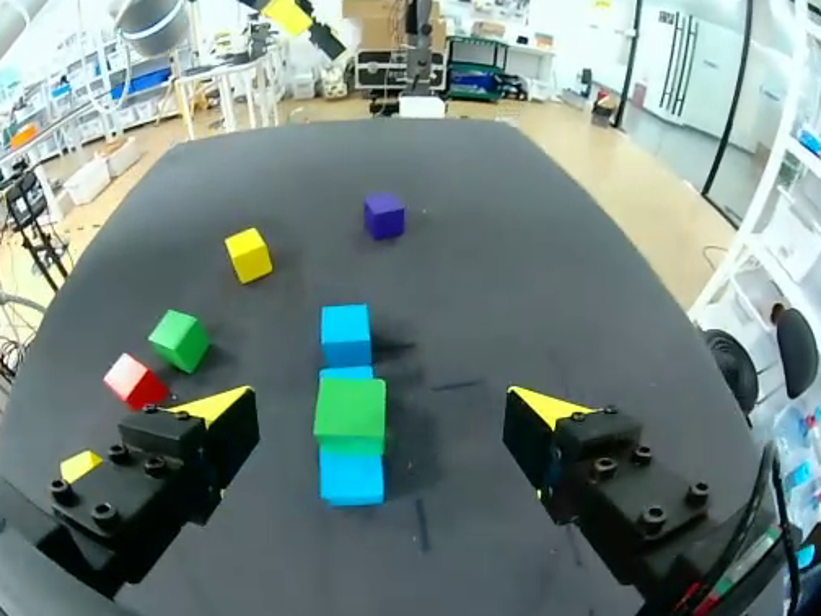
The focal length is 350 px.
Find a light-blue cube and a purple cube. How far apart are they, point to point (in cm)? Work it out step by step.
Light-blue cube: at (344, 323), depth ≈ 21.5 cm
Purple cube: at (385, 211), depth ≈ 30.9 cm
Gap across the image ≈ 9.1 cm
Depth gap = 30.9 - 21.5 = 9.4 cm
Straight-line distance = √(gap across the image² + depth gap²) = √(9.1² + 9.4²) = 13.1 cm
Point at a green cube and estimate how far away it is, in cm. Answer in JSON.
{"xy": [178, 339], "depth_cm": 19.8}
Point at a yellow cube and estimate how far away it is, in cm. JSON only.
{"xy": [246, 246], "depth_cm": 27.1}
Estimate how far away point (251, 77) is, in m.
1.988
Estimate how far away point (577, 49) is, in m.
3.460
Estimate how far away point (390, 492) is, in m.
0.163
